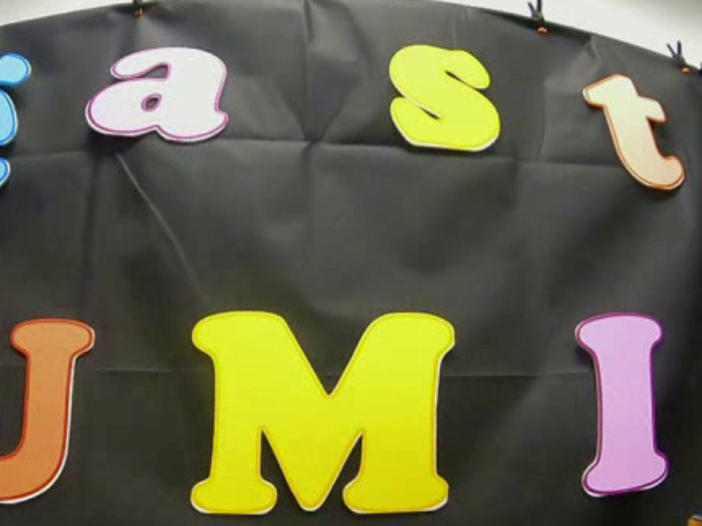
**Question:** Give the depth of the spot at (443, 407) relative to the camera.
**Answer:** The spot at (443, 407) is at a depth of 0.616 meters.

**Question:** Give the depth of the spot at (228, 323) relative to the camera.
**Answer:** The spot at (228, 323) is at a depth of 0.608 meters.

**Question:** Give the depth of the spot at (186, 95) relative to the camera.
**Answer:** The spot at (186, 95) is at a depth of 0.756 meters.

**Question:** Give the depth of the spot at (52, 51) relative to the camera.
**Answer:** The spot at (52, 51) is at a depth of 0.765 meters.

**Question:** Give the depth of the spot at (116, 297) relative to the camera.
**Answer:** The spot at (116, 297) is at a depth of 0.596 meters.

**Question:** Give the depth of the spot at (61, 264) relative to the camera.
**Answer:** The spot at (61, 264) is at a depth of 0.599 meters.

